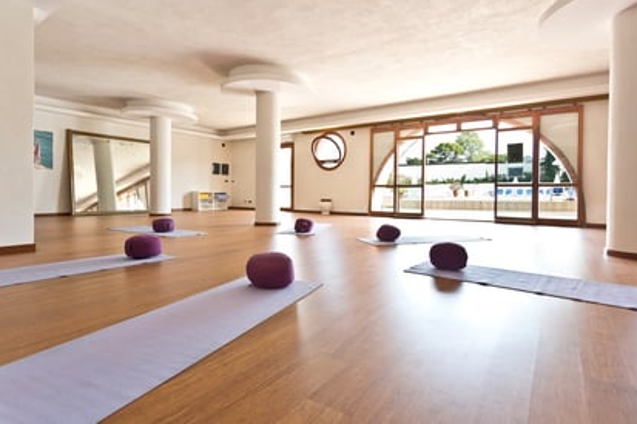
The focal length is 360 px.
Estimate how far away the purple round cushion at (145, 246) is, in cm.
337.9
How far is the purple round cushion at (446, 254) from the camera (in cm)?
304.7
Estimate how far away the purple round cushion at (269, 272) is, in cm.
238.5
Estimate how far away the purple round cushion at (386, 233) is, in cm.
470.3
